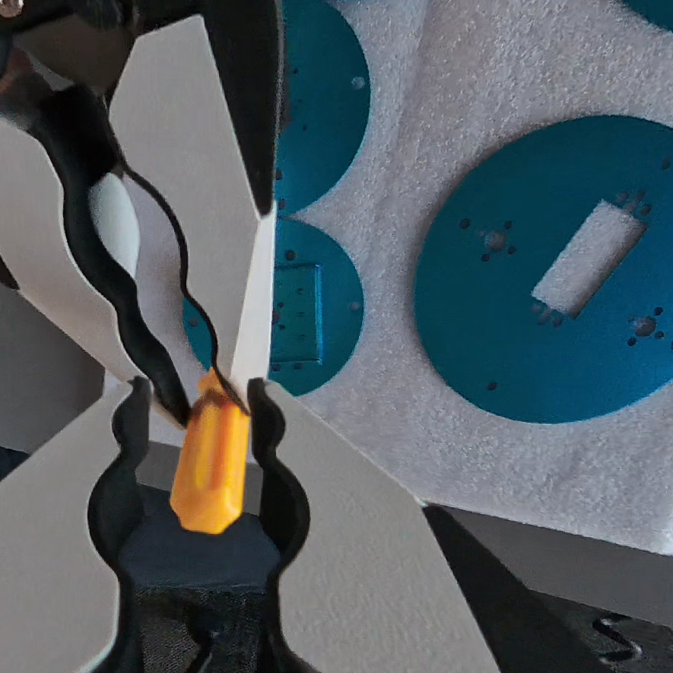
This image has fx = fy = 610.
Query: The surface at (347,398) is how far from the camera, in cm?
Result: approx. 29.2 cm
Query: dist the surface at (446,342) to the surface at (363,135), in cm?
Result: approx. 9.2 cm
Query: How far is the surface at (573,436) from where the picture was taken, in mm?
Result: approx. 298 mm
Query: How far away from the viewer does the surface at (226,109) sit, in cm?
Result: approx. 13.2 cm
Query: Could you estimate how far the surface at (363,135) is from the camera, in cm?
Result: approx. 26.7 cm
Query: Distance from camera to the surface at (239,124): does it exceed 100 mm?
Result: yes
